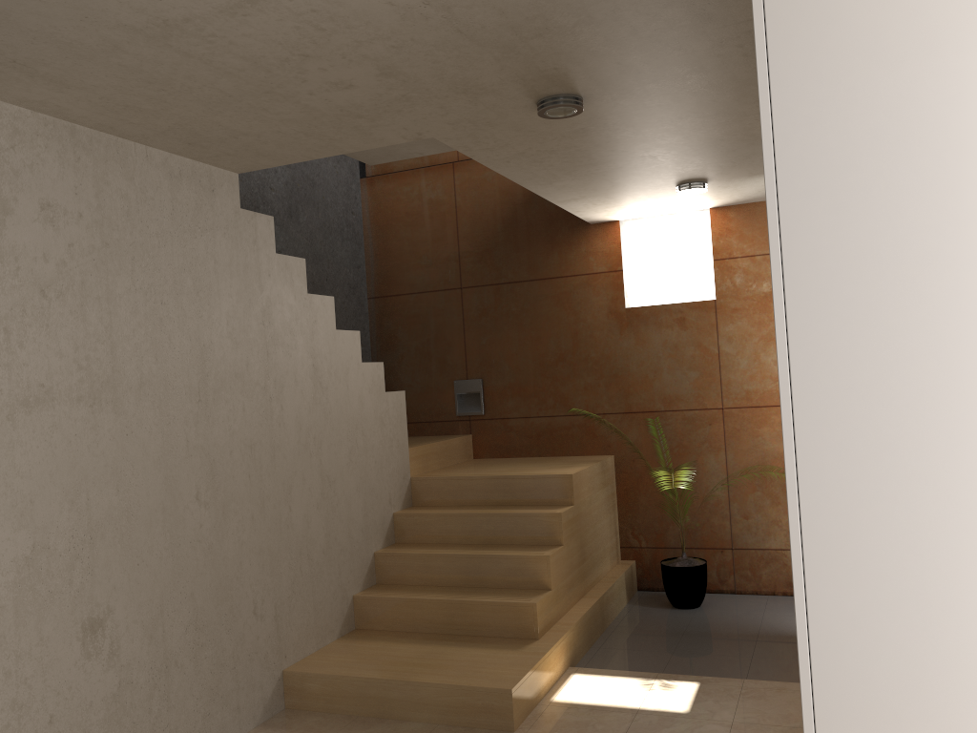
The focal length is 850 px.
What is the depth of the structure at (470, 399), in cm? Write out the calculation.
Edge pixels: (468, 379), (468, 415)
True size ≈ 26.7 cm
Size in the image = 415 - 379 = 36 px
Distance from the camera = focal length × true size / size in the image = 850 × 26.7 / 36 = 630.4 cm
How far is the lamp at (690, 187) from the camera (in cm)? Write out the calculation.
Edge pixels: (676, 188), (707, 186)
True size ≈ 17.8 cm
Size in the image = √((707 - 676)² + (188 - 186)²) = 31 px
Distance from the camera = focal length × true size / size in the image = 850 × 17.8 / 31 = 488.1 cm
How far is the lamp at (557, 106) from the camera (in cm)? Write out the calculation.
Edge pixels: (536, 108), (583, 105)
True size ≈ 17.6 cm
Size in the image = √((583 - 536)² + (108 - 105)²) = 47 px
Distance from the camera = focal length × true size / size in the image = 850 × 17.6 / 47 = 318.3 cm
